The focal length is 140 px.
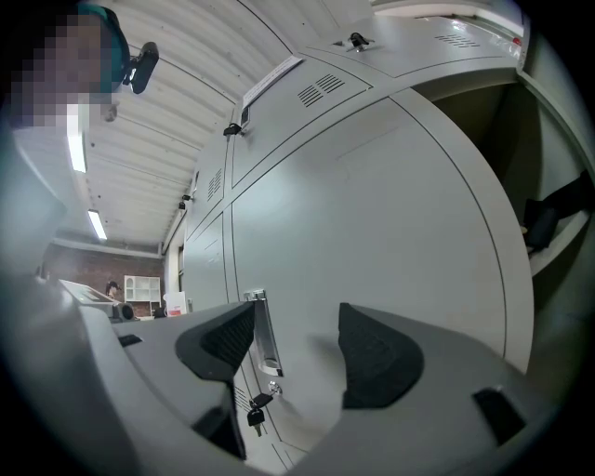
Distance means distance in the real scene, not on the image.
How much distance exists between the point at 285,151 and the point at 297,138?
22 millimetres

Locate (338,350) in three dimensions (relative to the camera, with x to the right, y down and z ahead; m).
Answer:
(0.034, 0.095, 0.092)

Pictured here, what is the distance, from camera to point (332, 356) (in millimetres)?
94

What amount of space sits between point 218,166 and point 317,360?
0.412 m

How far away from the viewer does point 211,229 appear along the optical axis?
26.2cm

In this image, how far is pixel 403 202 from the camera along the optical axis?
8.7 centimetres

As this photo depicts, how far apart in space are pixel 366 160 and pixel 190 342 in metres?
0.159

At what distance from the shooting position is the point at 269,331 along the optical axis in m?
0.130

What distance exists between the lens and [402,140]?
0.293 feet

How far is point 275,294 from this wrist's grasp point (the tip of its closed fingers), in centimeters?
3.7

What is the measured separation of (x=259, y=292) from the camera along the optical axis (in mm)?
151

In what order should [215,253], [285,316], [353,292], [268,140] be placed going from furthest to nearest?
[215,253] > [268,140] > [285,316] > [353,292]

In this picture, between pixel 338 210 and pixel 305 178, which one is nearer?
pixel 338 210

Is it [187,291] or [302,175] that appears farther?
[187,291]

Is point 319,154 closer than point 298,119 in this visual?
Yes

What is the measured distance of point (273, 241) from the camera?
0.500 feet

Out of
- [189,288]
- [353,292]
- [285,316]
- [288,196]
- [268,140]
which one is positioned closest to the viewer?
[353,292]

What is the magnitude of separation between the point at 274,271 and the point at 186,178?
244.6 centimetres

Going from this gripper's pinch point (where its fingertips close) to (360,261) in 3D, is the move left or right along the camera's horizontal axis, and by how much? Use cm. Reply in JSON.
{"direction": "right", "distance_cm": 5.4}

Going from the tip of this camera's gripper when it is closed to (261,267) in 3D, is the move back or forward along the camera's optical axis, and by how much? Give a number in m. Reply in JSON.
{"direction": "forward", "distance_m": 0.051}

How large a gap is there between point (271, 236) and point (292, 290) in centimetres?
6.3

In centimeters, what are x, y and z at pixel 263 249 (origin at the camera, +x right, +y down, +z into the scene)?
(-3.9, 1.7, 16.0)

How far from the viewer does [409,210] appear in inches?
3.29

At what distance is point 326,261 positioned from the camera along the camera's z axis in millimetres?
114

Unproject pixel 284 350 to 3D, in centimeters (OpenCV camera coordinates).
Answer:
(-1.4, 11.9, 12.1)

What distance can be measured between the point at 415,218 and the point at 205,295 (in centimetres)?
33.9

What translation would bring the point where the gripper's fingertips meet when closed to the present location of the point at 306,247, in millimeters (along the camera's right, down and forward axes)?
(15, -41, 21)
